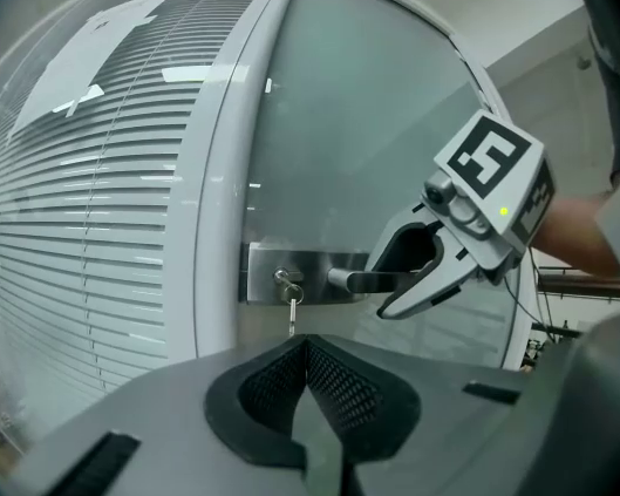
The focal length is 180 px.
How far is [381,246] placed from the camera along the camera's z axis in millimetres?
192

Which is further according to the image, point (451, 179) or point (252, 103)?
point (252, 103)

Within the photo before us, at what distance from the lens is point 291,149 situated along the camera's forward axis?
0.234m

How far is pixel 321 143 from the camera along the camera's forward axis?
0.811ft

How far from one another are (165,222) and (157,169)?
0.064m

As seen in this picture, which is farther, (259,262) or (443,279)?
(259,262)

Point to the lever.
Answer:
[351, 283]

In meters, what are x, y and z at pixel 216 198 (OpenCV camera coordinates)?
(-0.091, -0.048, 0.156)

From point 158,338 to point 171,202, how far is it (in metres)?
0.148

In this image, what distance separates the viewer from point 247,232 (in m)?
0.219

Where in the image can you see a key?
(293, 310)

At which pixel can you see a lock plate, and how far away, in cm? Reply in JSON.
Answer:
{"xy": [278, 277], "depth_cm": 18.9}

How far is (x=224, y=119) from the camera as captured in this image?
0.159 m

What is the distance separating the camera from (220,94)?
0.157 m

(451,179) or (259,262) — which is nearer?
(451,179)

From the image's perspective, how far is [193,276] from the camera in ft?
0.486

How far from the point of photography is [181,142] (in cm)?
14.8

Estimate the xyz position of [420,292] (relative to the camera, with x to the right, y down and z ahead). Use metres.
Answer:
(0.098, 0.040, 0.141)

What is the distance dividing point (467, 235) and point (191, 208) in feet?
0.823

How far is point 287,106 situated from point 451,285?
312mm
